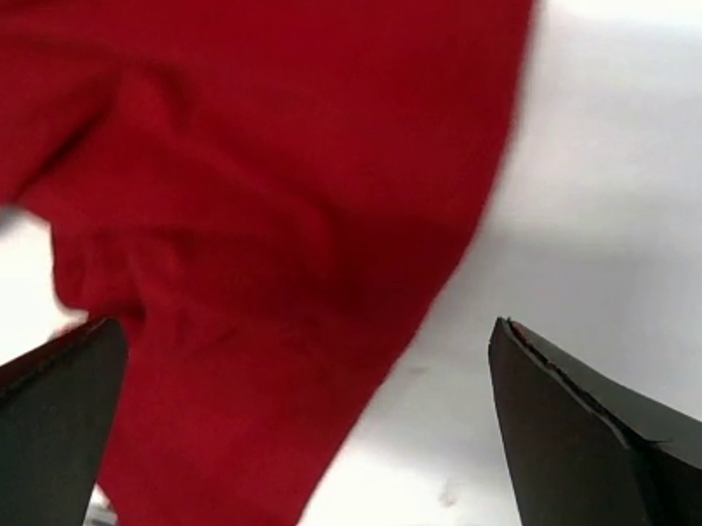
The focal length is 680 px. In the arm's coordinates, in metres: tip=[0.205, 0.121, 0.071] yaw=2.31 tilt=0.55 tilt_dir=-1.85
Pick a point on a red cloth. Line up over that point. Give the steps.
Red cloth: at (225, 51)
Where the gripper would land: (373, 237)
Offset right in the image: about -0.042 m
Offset up in the image: about 0.052 m
Image right, in the arm's axes = (cos(yaw), sin(yaw)) = (cos(2.31), sin(2.31)) = (-0.674, 0.739)
Image up, in the arm's axes = (-sin(yaw), cos(yaw)) = (-0.739, -0.674)
Move = offset right * image right + offset up * image up = -0.042 * (-0.674, 0.739) + 0.052 * (-0.739, -0.674) = (-0.010, -0.066) m
Target = tip + move = (0.205, 0.121) + (-0.010, -0.066) = (0.195, 0.055) m
Distance to move = sqrt((-0.010)^2 + (-0.066)^2) = 0.067 m
Lined up already (within 0.02 m)? 0.067 >= 0.02, so no
